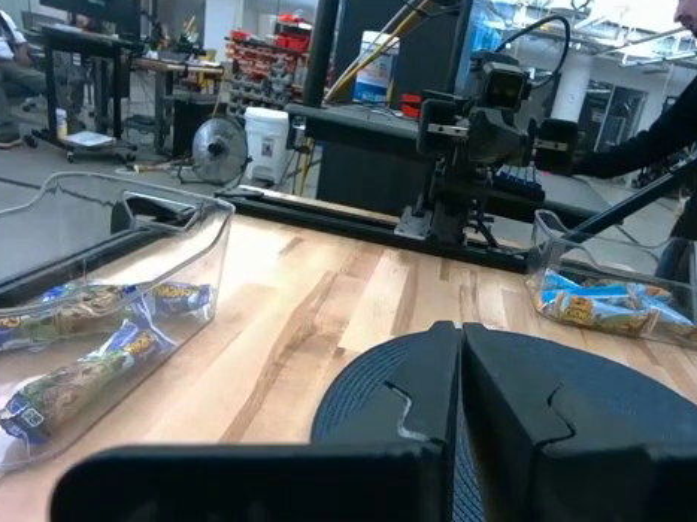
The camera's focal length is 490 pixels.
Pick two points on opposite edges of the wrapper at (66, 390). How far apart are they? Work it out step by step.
Real size ~ 14.3 cm
Edge pixels: (9, 433), (153, 327)
Size in the image = sqrt((153 - 9)**2 + (433 - 327)**2) = 179 px
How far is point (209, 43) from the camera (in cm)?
446.1
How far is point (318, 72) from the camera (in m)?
1.369
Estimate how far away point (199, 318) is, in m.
0.538
